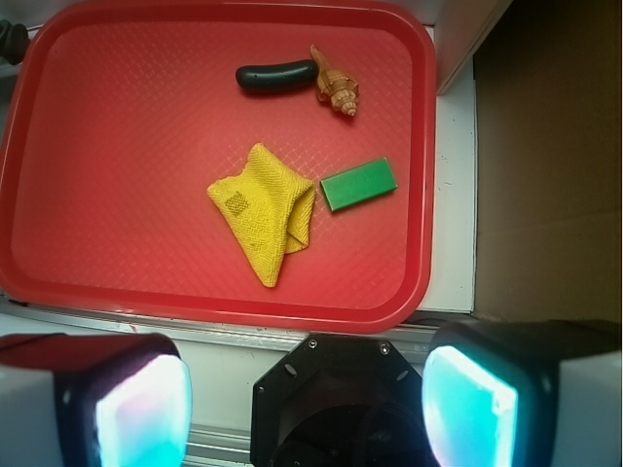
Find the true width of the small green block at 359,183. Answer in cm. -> ~3.0 centimetres
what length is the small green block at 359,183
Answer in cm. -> ~6.4 centimetres
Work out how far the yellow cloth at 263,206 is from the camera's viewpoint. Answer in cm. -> ~27.1 centimetres
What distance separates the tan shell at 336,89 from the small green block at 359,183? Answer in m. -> ~0.086 metres
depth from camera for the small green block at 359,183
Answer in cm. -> ~28.1 centimetres
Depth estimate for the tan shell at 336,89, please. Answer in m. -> ~0.280 metres
